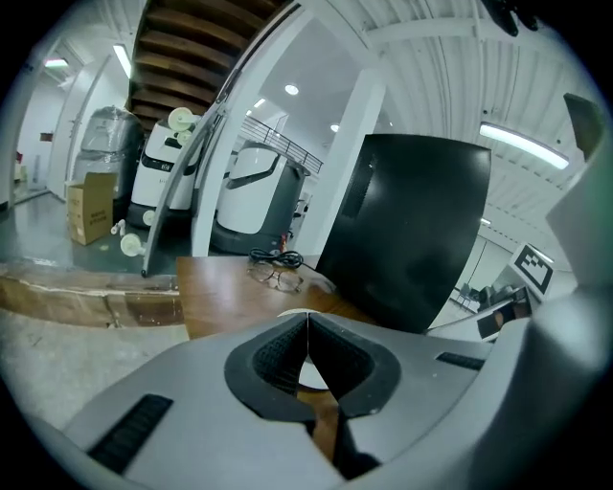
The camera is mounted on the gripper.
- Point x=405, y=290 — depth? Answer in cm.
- roughly 30.3 cm
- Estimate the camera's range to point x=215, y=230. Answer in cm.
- roughly 117.1 cm
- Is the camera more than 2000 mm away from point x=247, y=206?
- no
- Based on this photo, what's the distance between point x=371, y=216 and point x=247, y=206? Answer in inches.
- roughly 43.8 in
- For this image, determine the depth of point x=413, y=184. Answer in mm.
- roughly 293 mm
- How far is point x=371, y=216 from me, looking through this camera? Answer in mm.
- roughly 373 mm
